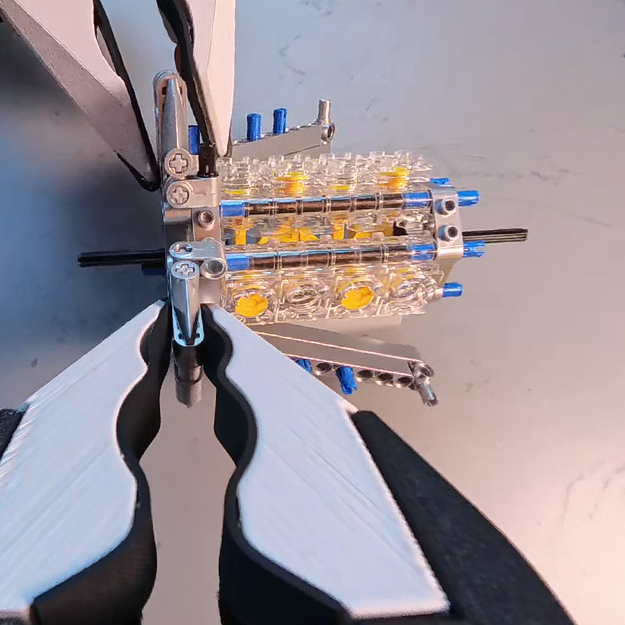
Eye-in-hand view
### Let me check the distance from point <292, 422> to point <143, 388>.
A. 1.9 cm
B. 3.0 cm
B

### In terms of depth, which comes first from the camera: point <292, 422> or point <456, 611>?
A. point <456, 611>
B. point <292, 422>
A

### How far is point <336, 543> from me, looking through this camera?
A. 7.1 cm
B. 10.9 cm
A

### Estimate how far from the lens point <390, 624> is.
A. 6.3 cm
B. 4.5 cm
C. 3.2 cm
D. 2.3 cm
A

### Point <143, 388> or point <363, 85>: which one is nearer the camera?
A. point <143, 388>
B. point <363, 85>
A

